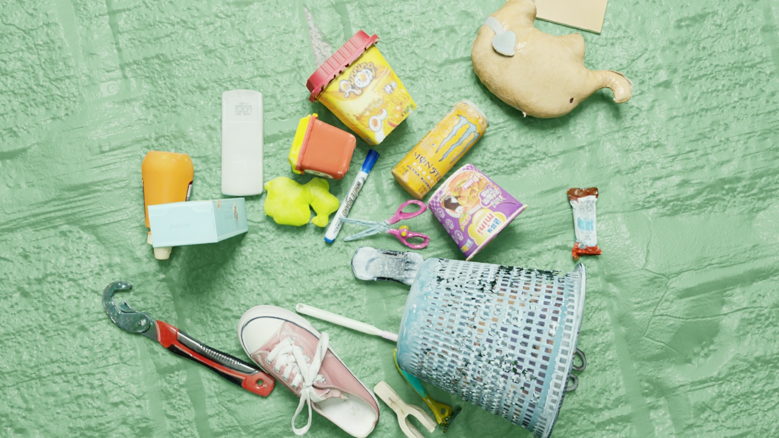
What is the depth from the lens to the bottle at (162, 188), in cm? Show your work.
Edge pixels: (167, 152), (167, 259)
Physical size across the line of sight ≈ 14.8 cm
Apparent size = 259 − 152 = 107 px
Focal length ≈ 560 px
Distance = focal length × physical size ÷ apparent size = 560 × 14.8 ÷ 107 = 77.5 cm
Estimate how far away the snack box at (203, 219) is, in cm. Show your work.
Edge pixels: (149, 226), (246, 217)
Physical size across the line of sight ≈ 12.4 cm
Apparent size = √((246 − 149)² + (226 − 217)²) = 97 px
Distance = focal length × physical size ÷ apparent size = 560 × 12.4 ÷ 97 = 71.6 cm
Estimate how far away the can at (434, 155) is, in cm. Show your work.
Edge pixels: (479, 108), (403, 188)
Physical size across the line of sight ≈ 15.4 cm
Apparent size = √((479 − 403)² + (188 − 108)²) = 110 px
Distance = focal length × physical size ÷ apparent size = 560 × 15.4 ÷ 110 = 78.4 cm
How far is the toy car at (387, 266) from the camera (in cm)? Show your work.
Edge pixels: (351, 261), (419, 269)
Physical size across the line of sight ≈ 9.7 cm
Apparent size = √((419 − 351)² + (269 − 261)²) = 68 px
Distance = focal length × physical size ÷ apparent size = 560 × 9.7 ÷ 68 = 79.9 cm
